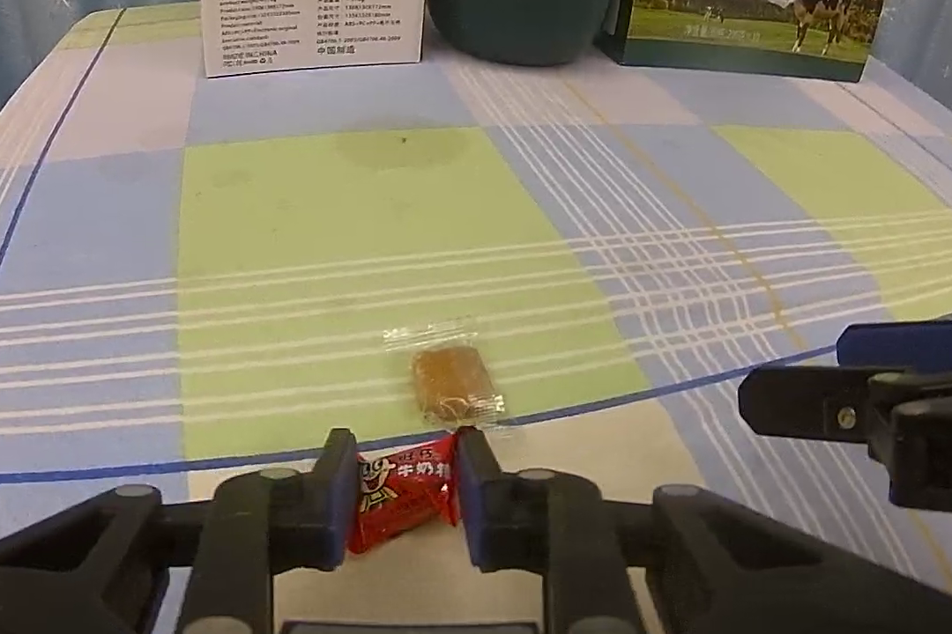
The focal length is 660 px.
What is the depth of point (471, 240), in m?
0.257
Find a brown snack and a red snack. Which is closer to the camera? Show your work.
Brown snack: pixel (454, 390), depth ≈ 19.0 cm
Red snack: pixel (410, 485), depth ≈ 15.4 cm
Comparison: 15.4 < 19.0
Closer to the camera: red snack
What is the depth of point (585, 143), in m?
0.324
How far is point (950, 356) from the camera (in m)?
0.140
